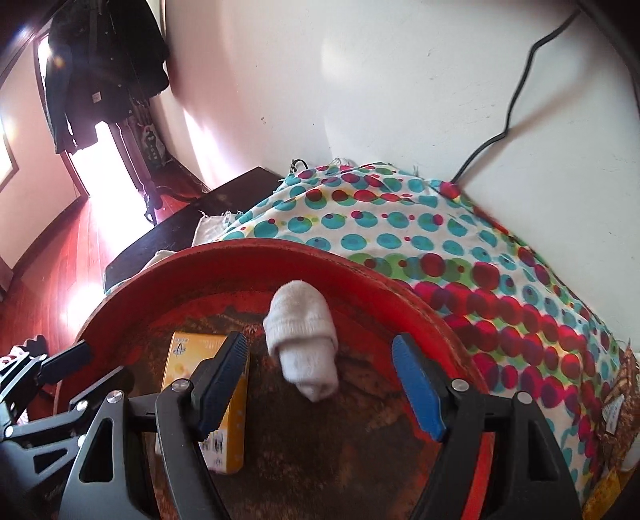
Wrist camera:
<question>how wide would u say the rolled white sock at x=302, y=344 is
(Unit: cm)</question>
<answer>Around 4.2 cm, I'd say.</answer>
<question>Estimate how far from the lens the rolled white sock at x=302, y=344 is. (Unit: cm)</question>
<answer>I'd say 13.9 cm.</answer>
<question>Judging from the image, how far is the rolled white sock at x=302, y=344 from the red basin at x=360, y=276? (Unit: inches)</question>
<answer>About 2.4 in.</answer>
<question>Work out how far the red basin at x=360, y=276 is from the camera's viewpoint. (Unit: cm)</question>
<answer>Roughly 16.5 cm.</answer>
